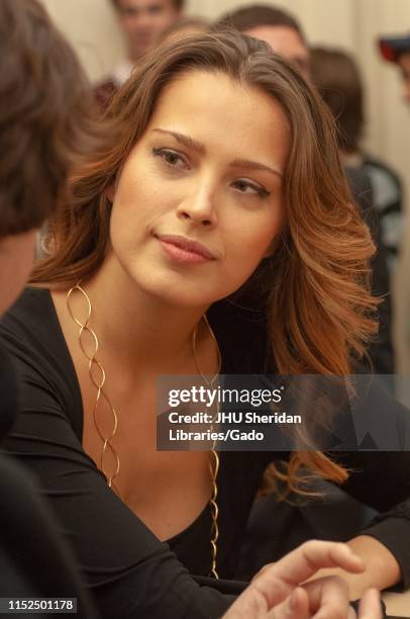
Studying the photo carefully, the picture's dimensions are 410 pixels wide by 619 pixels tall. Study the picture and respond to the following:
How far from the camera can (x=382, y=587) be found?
9.31ft

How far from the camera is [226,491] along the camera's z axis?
3.14 meters

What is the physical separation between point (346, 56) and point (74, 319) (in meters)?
4.43

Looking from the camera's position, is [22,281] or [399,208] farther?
[399,208]

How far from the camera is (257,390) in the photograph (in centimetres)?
323

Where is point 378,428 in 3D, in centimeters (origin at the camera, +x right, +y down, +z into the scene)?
(27, 19, 326)

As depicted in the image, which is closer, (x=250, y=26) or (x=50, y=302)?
(x=50, y=302)

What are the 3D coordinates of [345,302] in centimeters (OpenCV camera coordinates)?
(21, -1, 306)

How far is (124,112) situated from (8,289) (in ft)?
3.49

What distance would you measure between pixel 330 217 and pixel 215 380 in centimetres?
36

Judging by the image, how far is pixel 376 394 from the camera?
3262 millimetres

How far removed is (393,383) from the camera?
3.65m

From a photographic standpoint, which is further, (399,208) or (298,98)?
(399,208)

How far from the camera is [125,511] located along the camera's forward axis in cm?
248

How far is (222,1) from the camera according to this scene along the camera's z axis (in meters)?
7.98

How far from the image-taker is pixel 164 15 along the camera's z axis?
26.0 feet

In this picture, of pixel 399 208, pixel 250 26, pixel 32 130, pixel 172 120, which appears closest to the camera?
pixel 32 130

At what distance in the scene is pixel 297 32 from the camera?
17.7 feet

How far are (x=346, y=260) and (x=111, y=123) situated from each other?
0.99 metres

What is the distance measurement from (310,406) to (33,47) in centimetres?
158

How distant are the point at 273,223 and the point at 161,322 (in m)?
0.22

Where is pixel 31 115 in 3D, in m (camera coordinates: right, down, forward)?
(-0.14, -0.16, 1.69)

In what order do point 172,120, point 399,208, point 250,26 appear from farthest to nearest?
point 399,208
point 250,26
point 172,120
